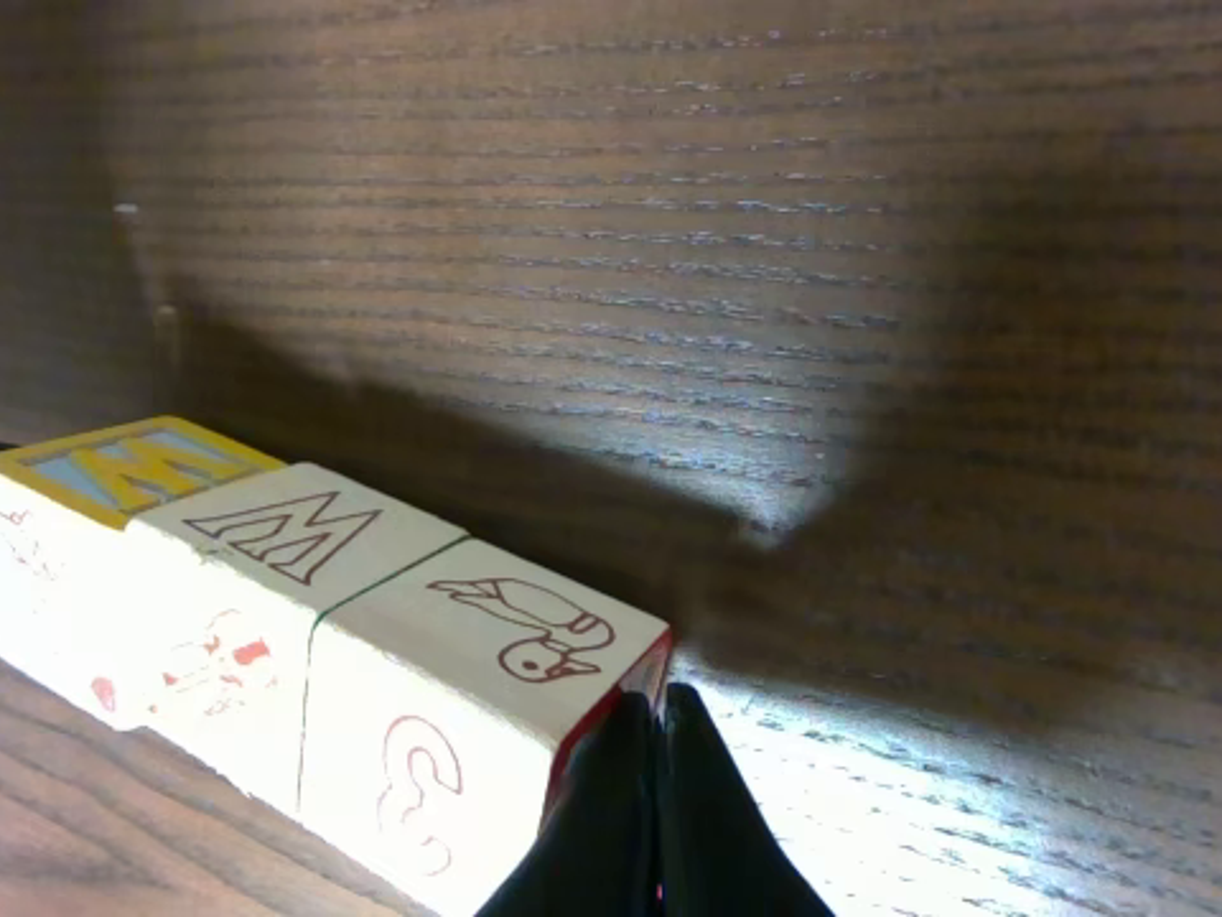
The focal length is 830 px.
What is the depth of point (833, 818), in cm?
10.4
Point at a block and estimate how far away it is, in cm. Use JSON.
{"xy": [474, 661], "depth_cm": 8.6}
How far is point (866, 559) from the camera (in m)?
0.096
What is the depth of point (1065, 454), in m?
0.087
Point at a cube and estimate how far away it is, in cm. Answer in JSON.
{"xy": [260, 551], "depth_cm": 9.7}
